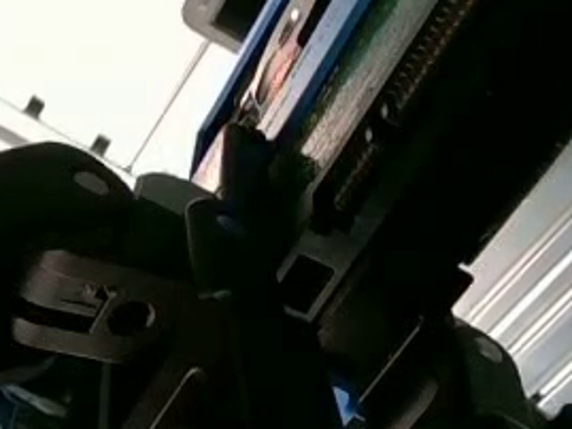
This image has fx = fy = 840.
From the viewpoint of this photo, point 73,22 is 42.8 centimeters away.
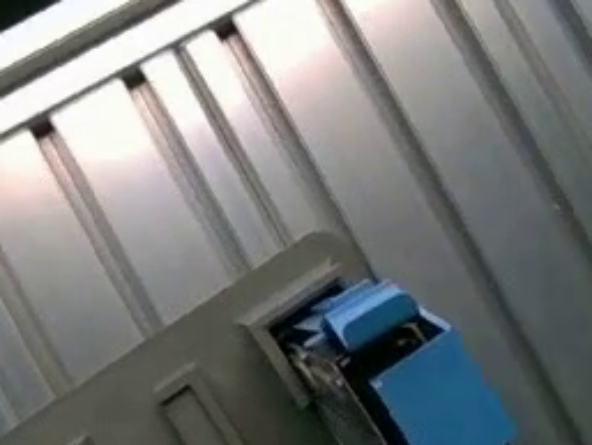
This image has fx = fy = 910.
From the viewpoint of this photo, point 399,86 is 35.5 centimeters away.
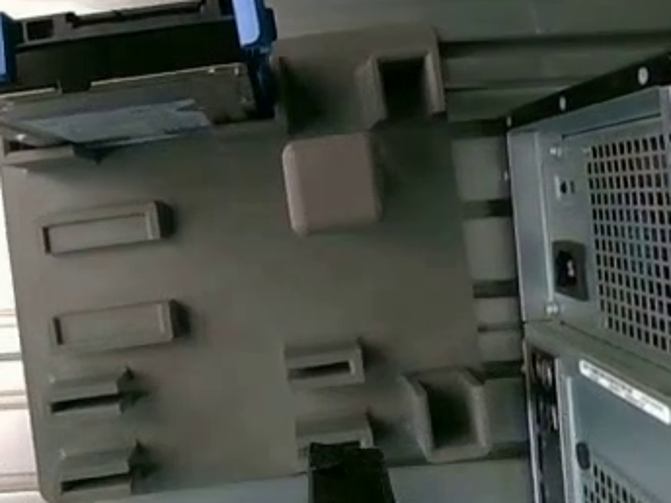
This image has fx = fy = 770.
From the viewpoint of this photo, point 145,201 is 36.3 centimeters away.
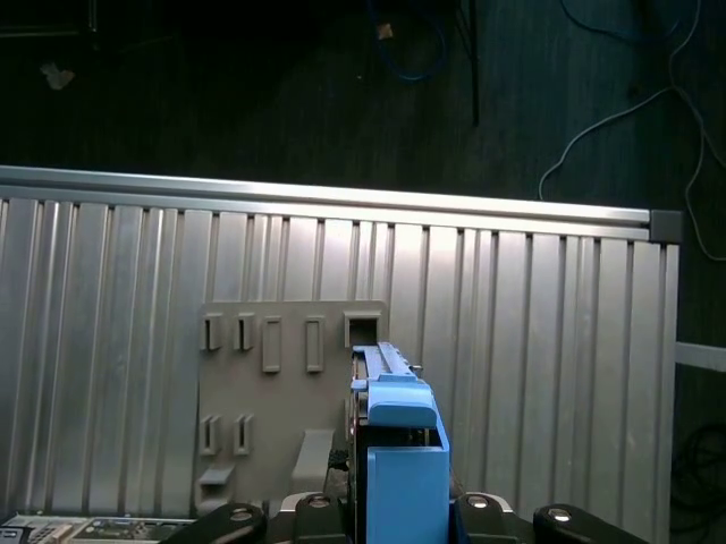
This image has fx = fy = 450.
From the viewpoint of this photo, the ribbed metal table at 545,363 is 50.6 centimeters away.
